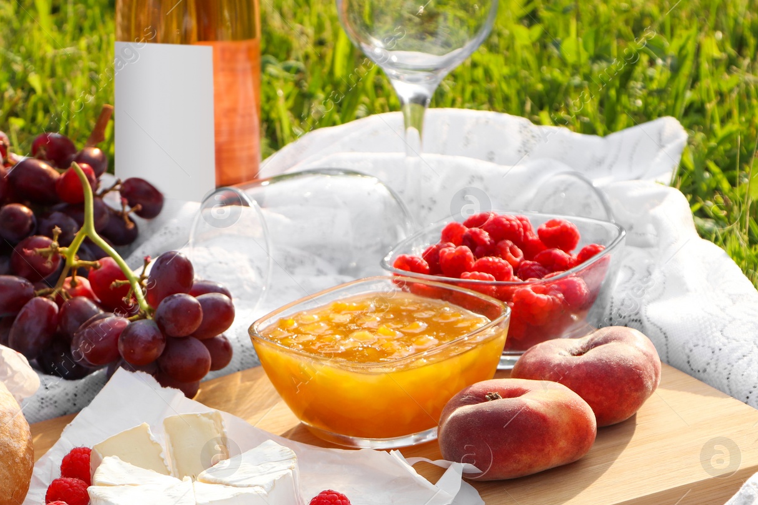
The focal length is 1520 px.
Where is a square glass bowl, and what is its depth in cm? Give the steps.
Location: (386, 382)
Edges: (276, 387), (504, 342)
Size in pixels = sqrt((504 - 276)**2 + (387 - 342)**2) = 232 px
Physical size ~ 11.5 cm
Depth = focal length * physical size / size in pixels = 1520 * 11.5 / 232 = 75.3 cm
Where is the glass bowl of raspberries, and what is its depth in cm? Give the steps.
Location: (521, 268)
Edges: (394, 248), (611, 284)
Size in pixels = sqrt((611 - 394)**2 + (284 - 248)**2) = 220 px
Physical size ~ 11.9 cm
Depth = focal length * physical size / size in pixels = 1520 * 11.9 / 220 = 82.2 cm
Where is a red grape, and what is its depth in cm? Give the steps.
Location: (34, 327)
Edges: (20, 352), (49, 298)
Size in pixels = sqrt((49 - 20)**2 + (352 - 298)**2) = 61 px
Physical size ~ 3.2 cm
Depth = focal length * physical size / size in pixels = 1520 * 3.2 / 61 = 79.7 cm
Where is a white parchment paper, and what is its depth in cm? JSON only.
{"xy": [321, 470], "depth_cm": 72.9}
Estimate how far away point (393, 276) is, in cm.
81.0
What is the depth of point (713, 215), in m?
1.007
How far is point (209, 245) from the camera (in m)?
0.898
